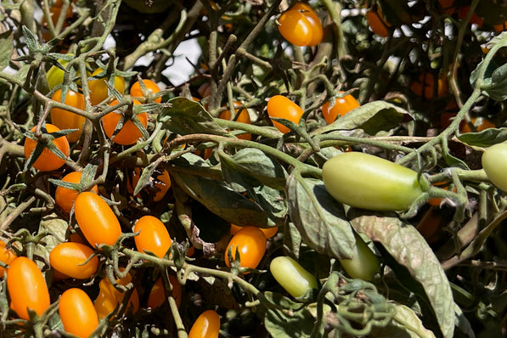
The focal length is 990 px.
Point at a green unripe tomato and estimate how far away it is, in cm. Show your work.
Pixel: (372, 183)
Edge pixels: (322, 172), (425, 191)
Span in pixels = √((425 - 322)² + (191 - 172)²) = 105 px
True span ≈ 3.9 cm
Distance = focal length · true span / span in pixels = 990 · 3.9 / 105 = 36.8 cm
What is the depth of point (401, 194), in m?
0.364
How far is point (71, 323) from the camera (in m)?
0.423
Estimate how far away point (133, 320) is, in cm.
49.9
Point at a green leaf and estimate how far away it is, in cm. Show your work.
Pixel: (414, 264)
Edge pixels: (378, 216), (457, 320)
Span in pixels = √((457 - 378)² + (320 - 216)²) = 131 px
True span ≈ 5.0 cm
Distance = focal length · true span / span in pixels = 990 · 5.0 / 131 = 37.8 cm
